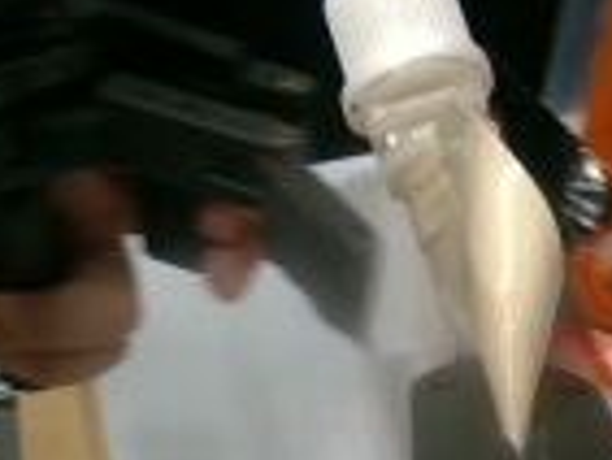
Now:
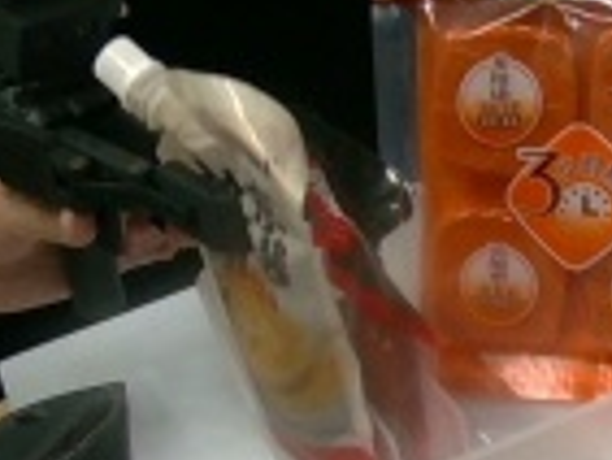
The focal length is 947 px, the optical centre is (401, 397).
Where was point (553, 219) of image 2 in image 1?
out of view
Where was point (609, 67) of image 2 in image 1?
out of view
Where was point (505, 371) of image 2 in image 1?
out of view
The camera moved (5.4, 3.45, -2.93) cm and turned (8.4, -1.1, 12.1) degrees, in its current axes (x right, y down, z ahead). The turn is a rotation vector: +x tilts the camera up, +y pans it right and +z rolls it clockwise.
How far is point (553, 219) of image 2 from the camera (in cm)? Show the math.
Same point in image 1: out of view, so can't triangulate
Estimated depth ~ 40.6 cm
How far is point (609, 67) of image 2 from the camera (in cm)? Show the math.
Same point in image 1: out of view, so can't triangulate
Estimated depth ~ 37.6 cm
